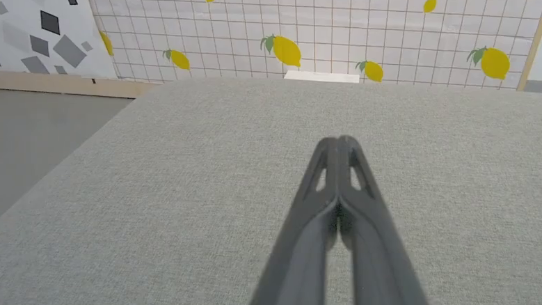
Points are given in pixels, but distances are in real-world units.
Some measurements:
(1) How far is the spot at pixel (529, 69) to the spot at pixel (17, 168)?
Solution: 142.9 centimeters
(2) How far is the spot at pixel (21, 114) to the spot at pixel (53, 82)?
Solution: 14.4 centimeters
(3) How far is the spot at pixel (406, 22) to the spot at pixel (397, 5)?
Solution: 5.3 centimeters
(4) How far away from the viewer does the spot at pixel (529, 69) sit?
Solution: 83.1 centimeters
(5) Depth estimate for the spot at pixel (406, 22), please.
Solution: 85.4 centimeters
